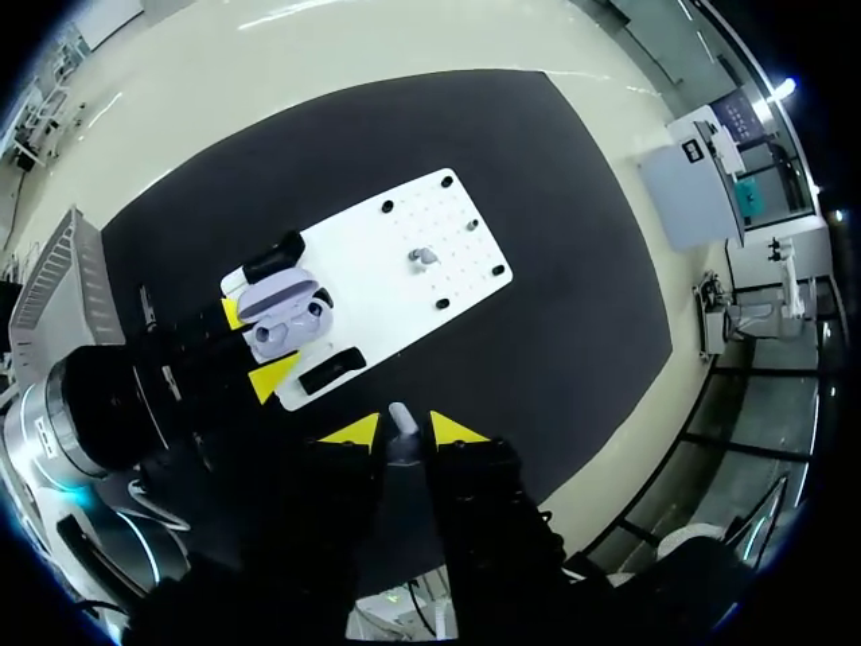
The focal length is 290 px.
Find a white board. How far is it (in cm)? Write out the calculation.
Pixel: (357, 249)
Endpoints: (330, 219), (403, 347)
Size in the image = sqrt((403 - 330)^2 + (347 - 219)^2) = 147 px
True size: about 15.6 cm
Distance from the camera = focal length * true size / size in the image = 290 * 15.6 / 147 = 30.8 cm
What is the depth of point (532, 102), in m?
0.377
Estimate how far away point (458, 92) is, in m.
0.339
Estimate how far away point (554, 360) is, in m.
0.345
